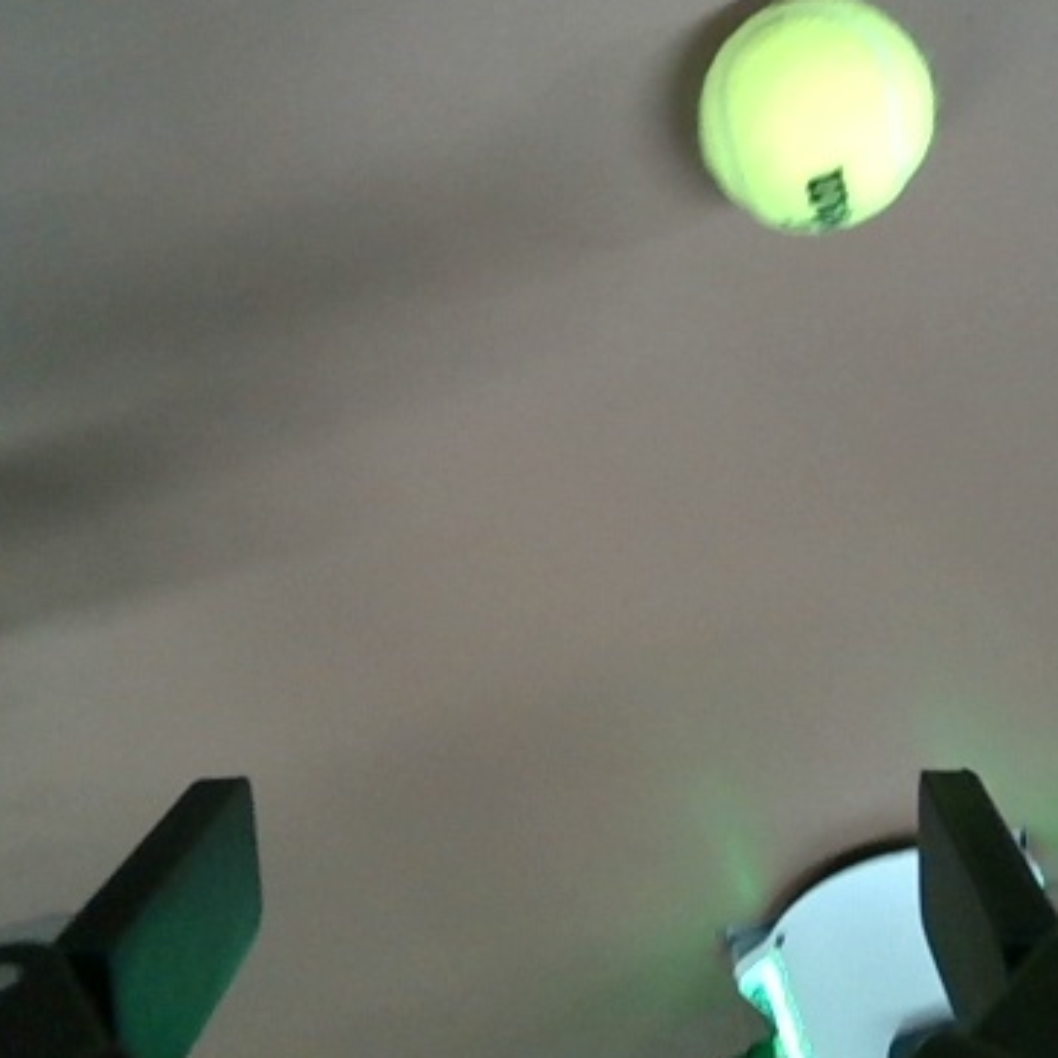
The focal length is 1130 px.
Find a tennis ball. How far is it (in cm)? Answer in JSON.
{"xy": [815, 88], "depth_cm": 30.6}
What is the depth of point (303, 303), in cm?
37.0
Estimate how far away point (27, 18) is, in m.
0.306
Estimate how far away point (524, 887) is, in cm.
58.2
